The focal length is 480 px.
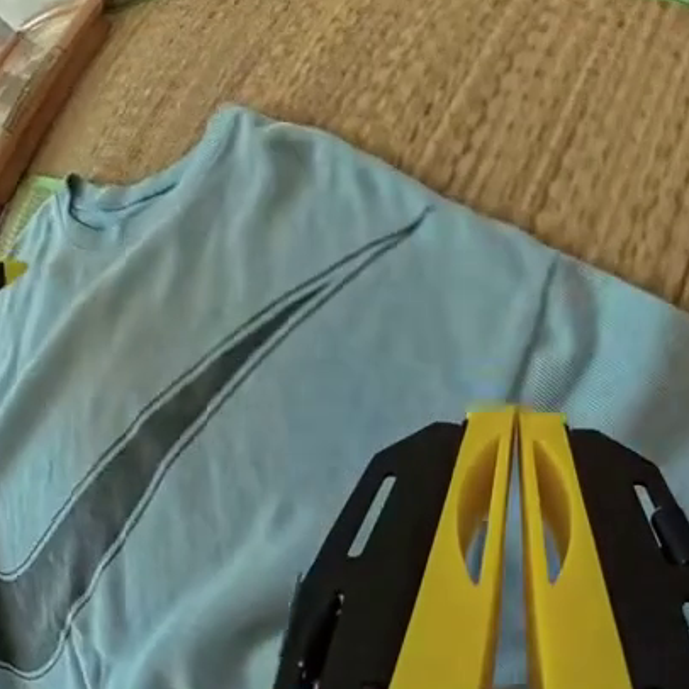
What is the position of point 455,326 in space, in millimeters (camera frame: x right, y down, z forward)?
(55, -10, 238)

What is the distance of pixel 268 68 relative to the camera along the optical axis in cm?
37.7

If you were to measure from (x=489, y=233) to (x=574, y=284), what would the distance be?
0.053 metres

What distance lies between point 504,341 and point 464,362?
23 mm

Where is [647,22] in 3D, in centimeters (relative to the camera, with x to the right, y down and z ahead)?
(17.6, -22.8, 24.1)

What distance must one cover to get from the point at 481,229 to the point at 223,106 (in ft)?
0.879

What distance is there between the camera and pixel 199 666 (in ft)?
0.844

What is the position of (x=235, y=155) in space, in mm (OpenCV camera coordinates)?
(-83, -132, 338)

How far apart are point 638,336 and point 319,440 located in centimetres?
17.3

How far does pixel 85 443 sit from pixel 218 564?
153mm

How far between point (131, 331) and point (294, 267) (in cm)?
14.1

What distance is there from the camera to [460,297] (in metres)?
0.240

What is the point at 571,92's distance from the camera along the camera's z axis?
0.823 ft

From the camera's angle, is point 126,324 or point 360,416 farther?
point 126,324

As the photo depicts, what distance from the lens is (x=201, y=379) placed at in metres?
0.310

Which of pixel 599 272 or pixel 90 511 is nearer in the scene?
pixel 599 272

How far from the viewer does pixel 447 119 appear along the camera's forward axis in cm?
28.4

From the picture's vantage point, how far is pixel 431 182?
276 mm

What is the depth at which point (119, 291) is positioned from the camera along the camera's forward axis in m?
0.364

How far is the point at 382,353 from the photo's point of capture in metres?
0.255
